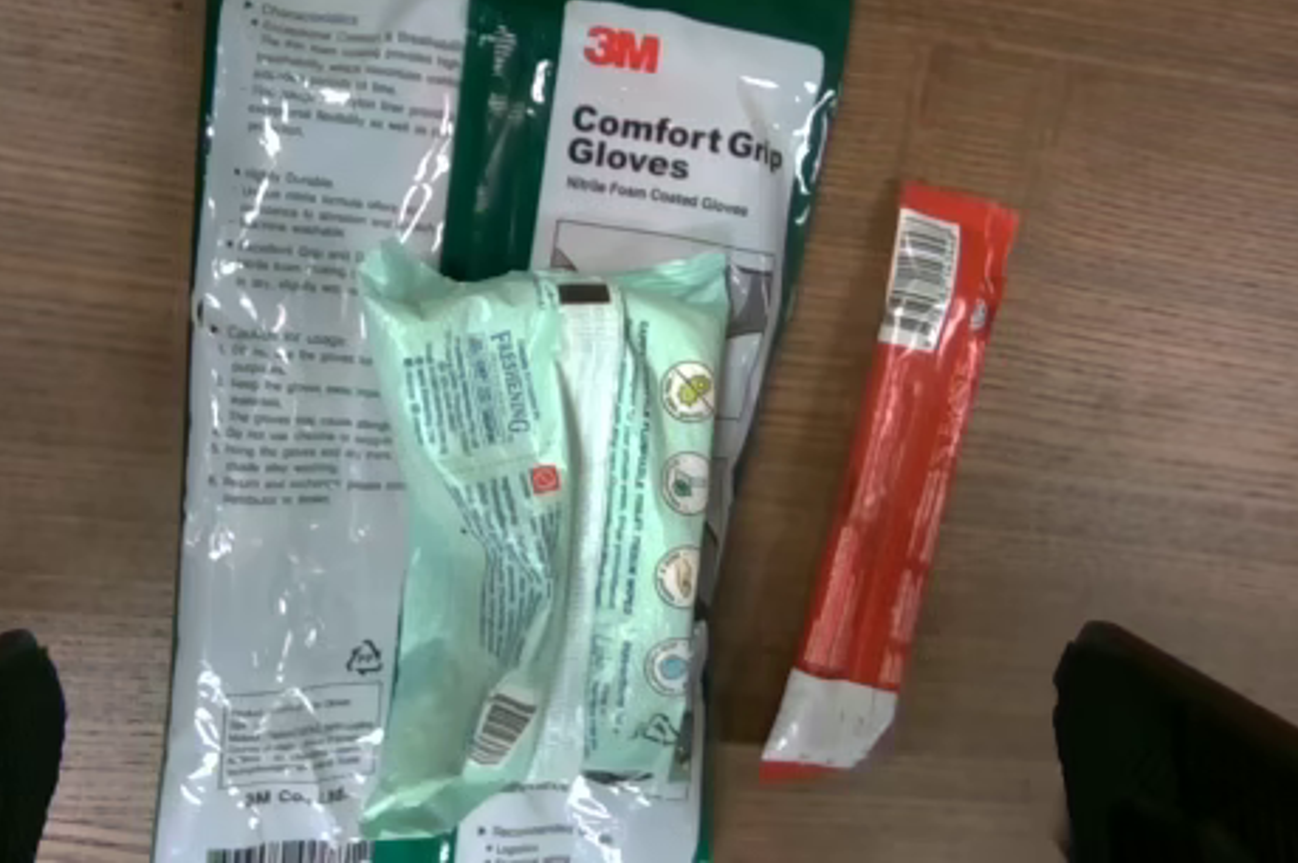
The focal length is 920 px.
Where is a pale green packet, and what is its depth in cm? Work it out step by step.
Position in the image: (551, 365)
Endpoints: (544, 272), (544, 779)
Apparent size = 779 - 272 = 507 px
Physical size: about 10.8 cm
Distance from the camera = focal length * physical size / apparent size = 920 * 10.8 / 507 = 19.6 cm
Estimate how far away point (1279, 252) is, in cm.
24.0
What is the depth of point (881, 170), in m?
0.224
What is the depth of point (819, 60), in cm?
20.7
